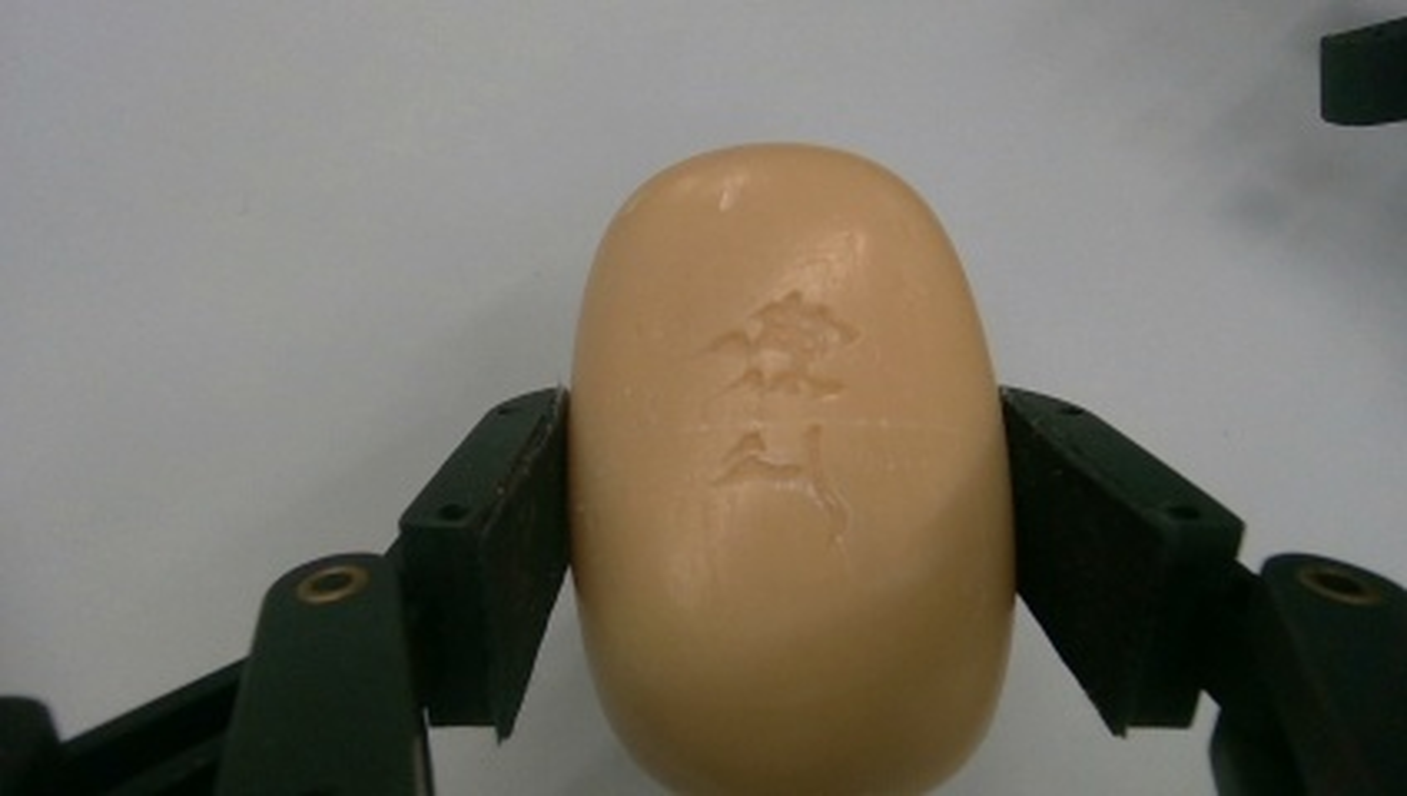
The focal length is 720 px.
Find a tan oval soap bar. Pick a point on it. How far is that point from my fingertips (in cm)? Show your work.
Where the fingertips would meet: pixel (765, 446), depth ≈ 11.4 cm
Tan oval soap bar: pixel (794, 565), depth ≈ 7.8 cm
Forward = object depth - fingertip depth = 7.8 - 11.4 = -3.6 cm
Right of the fingertips ≈ 0.0 cm
Down from the fingertips ≈ 1.1 cm
Distance = √(forward² + right² + down²) = √((-3.6)² + 0.0² + 1.1²) = 3.8 cm
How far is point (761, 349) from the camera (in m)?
0.084
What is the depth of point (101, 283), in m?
0.175
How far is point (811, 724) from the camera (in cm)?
7.6
